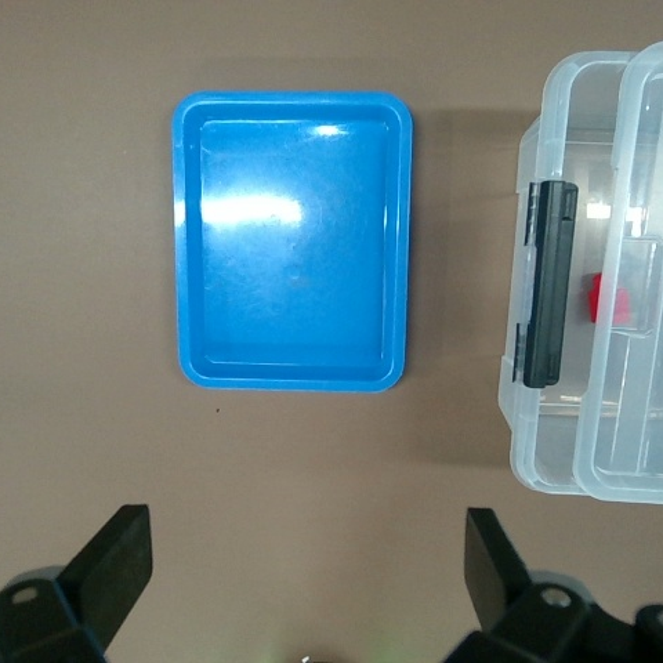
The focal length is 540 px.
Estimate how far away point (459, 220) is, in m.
0.622
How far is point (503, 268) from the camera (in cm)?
63.0
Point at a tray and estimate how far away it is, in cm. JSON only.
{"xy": [293, 235], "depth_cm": 62.8}
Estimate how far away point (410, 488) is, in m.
0.678
